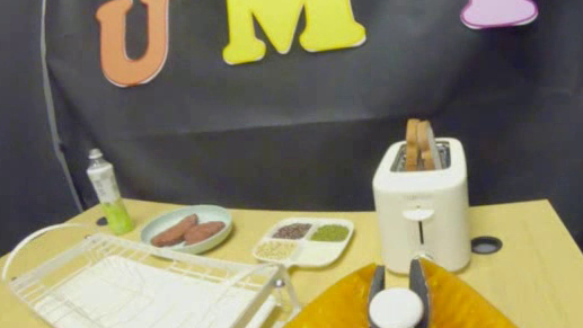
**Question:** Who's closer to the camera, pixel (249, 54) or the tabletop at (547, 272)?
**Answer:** Looks like the tabletop at (547, 272).

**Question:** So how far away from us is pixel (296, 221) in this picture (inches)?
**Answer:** Pixel (296, 221) sits about 28.3 in away.

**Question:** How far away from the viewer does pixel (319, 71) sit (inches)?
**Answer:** The depth is 29.2 in.

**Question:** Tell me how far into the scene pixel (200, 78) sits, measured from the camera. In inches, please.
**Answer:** 33.4 in.

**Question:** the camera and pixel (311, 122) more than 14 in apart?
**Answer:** yep

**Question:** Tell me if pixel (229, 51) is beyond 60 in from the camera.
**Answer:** nope

